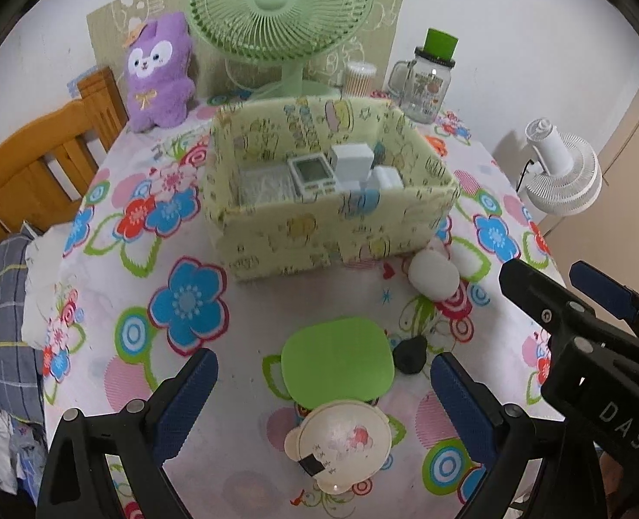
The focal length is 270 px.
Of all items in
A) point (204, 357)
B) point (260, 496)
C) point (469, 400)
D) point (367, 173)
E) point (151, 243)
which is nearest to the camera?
point (469, 400)

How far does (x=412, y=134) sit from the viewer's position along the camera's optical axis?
0.763 ft

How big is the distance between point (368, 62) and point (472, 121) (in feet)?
1.165

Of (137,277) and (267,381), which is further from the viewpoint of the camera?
(137,277)

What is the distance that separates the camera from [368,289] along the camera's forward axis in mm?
245

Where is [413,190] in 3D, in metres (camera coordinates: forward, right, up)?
(0.179, 0.068, 0.050)

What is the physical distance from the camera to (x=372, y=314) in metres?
0.233

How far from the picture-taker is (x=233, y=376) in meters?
0.195

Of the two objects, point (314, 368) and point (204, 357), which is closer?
point (204, 357)

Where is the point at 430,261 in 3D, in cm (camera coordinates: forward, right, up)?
(24.7, 11.0, -0.1)

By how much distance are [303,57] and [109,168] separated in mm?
343

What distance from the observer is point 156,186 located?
0.975 ft

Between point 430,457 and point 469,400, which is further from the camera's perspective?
point 430,457

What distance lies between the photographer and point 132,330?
203 mm

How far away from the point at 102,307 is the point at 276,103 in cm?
28.1

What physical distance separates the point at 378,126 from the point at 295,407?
0.307m

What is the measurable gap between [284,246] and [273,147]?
0.144 m

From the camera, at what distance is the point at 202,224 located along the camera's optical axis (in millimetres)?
269

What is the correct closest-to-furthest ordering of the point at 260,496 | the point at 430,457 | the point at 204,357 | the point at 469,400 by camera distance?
the point at 469,400
the point at 204,357
the point at 260,496
the point at 430,457

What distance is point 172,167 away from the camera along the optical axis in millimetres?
316

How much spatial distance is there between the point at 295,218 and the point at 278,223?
0.46 inches

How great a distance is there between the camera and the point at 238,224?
0.517ft

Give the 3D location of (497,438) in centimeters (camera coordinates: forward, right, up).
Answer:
(5.0, 5.1, -5.1)
